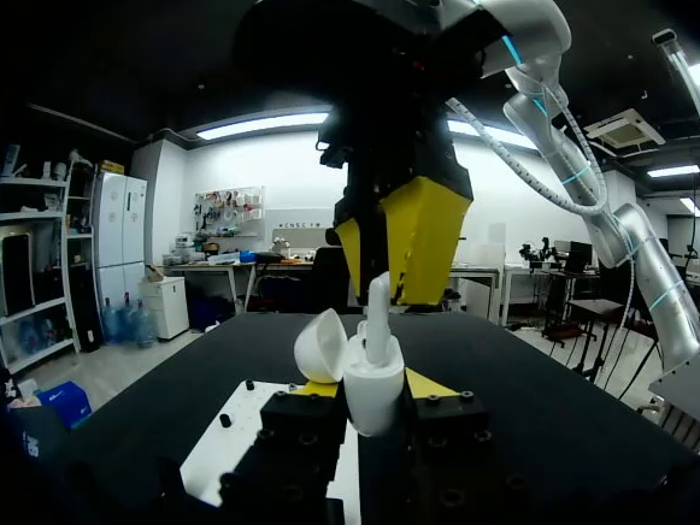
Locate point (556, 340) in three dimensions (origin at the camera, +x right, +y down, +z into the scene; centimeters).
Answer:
(220.3, 82.5, 198.2)

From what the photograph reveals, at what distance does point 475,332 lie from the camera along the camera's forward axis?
0.501 meters

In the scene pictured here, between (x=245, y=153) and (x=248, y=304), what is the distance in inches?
81.69

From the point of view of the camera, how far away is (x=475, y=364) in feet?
1.178

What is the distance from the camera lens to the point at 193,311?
249.7cm

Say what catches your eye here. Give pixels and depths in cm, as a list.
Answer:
- white earbud case [372,396]: 8.2 cm

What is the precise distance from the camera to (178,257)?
269.6 cm

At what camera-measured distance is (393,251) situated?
7.7cm

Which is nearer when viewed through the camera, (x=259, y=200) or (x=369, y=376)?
(x=369, y=376)

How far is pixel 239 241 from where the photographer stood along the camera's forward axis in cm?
313.7

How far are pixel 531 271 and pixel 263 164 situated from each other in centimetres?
362.6

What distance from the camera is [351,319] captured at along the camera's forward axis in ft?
2.067

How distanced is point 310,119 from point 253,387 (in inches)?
117.25

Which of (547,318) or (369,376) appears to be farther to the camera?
(547,318)

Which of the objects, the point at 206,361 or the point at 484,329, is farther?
the point at 484,329

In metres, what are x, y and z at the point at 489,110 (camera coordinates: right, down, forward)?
(1.720, -2.011, 2.479)

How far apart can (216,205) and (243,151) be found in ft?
2.764

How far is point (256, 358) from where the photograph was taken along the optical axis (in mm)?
399
